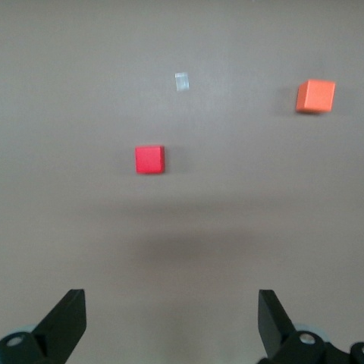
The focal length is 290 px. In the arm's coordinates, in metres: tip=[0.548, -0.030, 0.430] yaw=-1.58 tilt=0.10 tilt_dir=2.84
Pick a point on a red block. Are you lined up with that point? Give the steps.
Red block: pixel (149, 159)
Where the gripper would land: (192, 176)
Error right in the image ≈ -0.076 m
Error up in the image ≈ 0.039 m
Image right, in the arm's axes = (cos(yaw), sin(yaw)) = (cos(-1.58), sin(-1.58)) = (-0.009, -1.000)
Image up, in the arm's axes = (-sin(yaw), cos(yaw)) = (1.000, -0.009)
Move = error right * image right + error up * image up = -0.076 * (-0.009, -1.000) + 0.039 * (1.000, -0.009) = (0.040, 0.076) m
Target = tip + move = (0.548, -0.030) + (0.040, 0.076) = (0.588, 0.046) m
Distance to move = sqrt(0.040^2 + 0.076^2) = 0.086 m
Lined up (within 0.02 m)? 0.086 >= 0.02, so no
